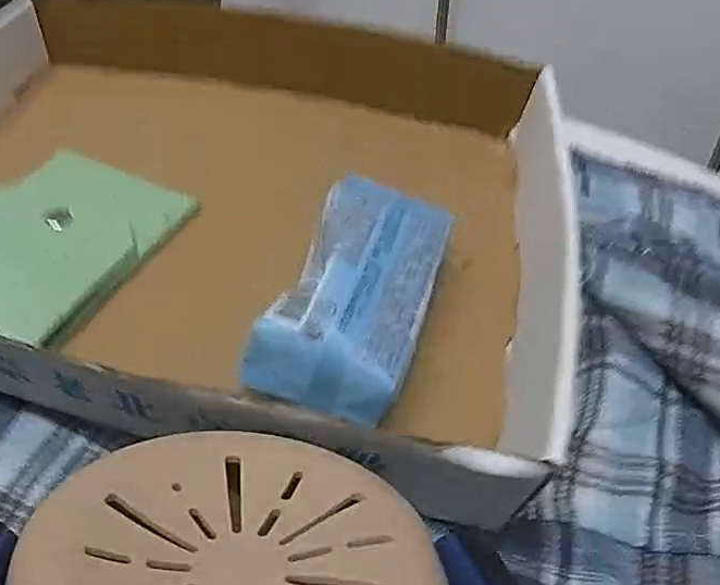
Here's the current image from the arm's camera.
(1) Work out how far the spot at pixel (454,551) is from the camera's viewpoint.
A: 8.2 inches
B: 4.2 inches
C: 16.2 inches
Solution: B
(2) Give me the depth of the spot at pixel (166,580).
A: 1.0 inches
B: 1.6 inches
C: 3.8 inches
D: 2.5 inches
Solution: C
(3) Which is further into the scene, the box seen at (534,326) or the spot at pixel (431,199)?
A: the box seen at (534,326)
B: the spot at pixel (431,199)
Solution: B
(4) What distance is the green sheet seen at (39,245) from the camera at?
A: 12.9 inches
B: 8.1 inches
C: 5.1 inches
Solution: B
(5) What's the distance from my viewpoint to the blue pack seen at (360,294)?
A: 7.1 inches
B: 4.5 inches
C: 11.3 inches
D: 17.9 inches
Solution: A
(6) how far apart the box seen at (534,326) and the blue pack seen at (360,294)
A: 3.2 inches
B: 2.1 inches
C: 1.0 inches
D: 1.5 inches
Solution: B
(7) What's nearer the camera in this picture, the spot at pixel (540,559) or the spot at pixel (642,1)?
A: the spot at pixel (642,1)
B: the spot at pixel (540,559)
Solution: B
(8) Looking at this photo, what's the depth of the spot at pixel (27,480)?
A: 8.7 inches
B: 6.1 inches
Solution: B
